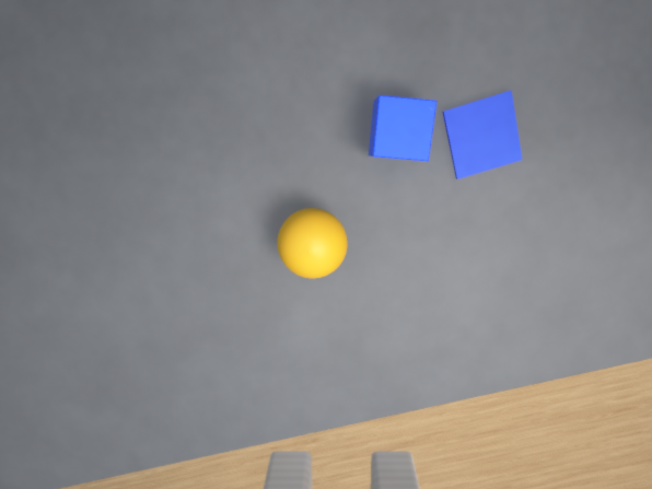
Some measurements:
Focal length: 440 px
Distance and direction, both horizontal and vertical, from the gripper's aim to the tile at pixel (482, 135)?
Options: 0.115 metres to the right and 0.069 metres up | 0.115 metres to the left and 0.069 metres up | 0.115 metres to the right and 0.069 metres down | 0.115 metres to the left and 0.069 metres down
0.115 metres to the right and 0.069 metres up
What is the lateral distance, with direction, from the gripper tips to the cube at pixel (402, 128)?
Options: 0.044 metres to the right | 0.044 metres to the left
0.044 metres to the right
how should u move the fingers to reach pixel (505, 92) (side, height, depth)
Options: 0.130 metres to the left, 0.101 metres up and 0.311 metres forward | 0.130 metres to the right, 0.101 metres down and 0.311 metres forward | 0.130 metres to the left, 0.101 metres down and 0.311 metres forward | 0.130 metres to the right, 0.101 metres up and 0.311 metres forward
0.130 metres to the right, 0.101 metres up and 0.311 metres forward
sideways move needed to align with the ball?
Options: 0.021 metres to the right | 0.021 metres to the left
0.021 metres to the left
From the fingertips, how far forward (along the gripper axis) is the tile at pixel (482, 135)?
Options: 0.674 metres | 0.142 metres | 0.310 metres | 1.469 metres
0.310 metres
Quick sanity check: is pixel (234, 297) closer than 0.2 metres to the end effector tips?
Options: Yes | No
No
